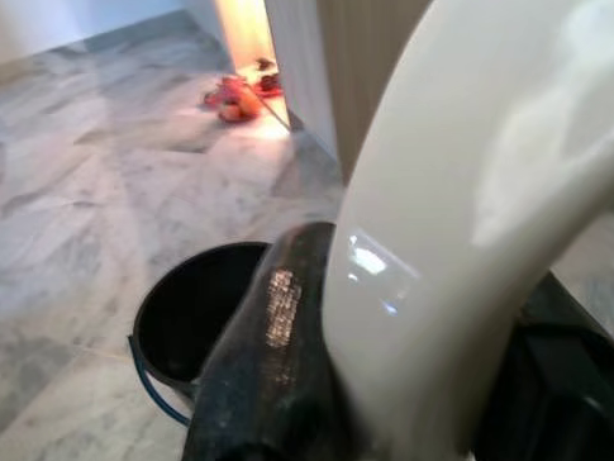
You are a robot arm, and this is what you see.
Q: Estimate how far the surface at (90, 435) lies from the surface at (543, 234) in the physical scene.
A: Around 103.4 cm.
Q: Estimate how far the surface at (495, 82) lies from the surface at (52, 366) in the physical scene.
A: Around 118.2 cm.
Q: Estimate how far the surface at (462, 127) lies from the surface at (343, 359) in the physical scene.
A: Around 3.4 cm.
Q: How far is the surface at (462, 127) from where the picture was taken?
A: That's 6.9 cm.
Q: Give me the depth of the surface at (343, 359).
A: Roughly 6.0 cm from the viewpoint.
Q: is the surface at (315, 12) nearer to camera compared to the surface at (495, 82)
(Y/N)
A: N
